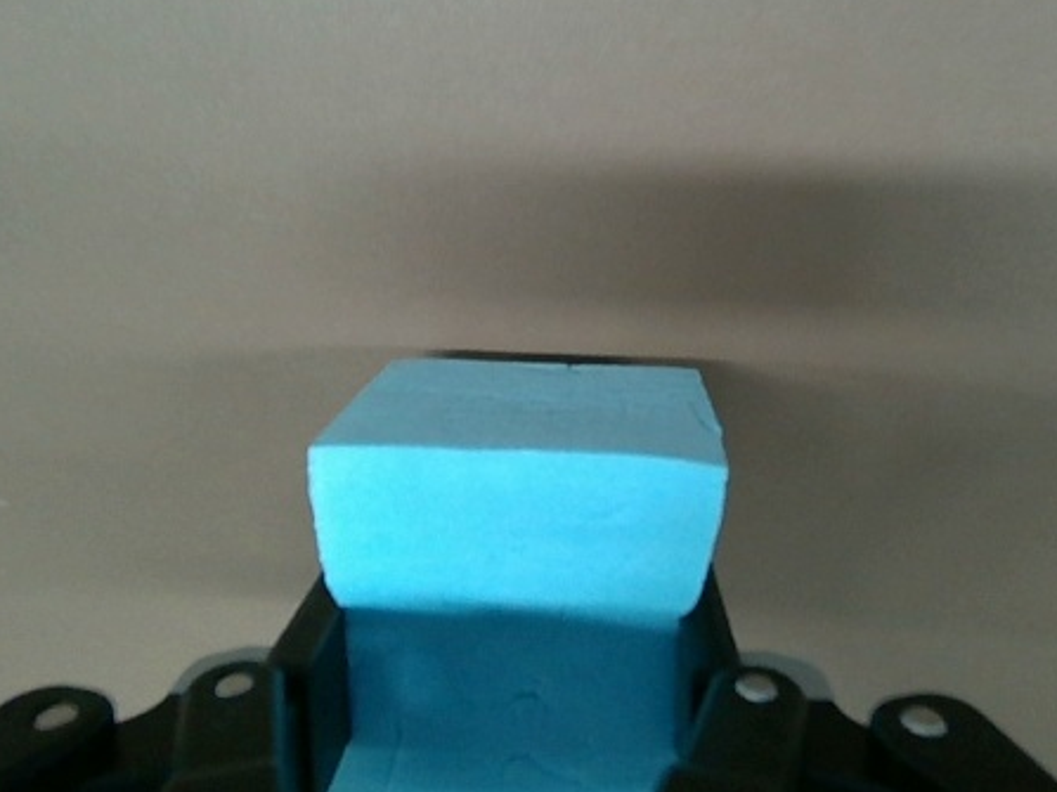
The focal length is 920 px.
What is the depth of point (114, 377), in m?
0.223
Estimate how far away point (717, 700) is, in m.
0.112
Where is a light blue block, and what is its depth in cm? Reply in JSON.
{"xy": [519, 516], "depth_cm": 12.9}
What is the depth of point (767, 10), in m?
0.194
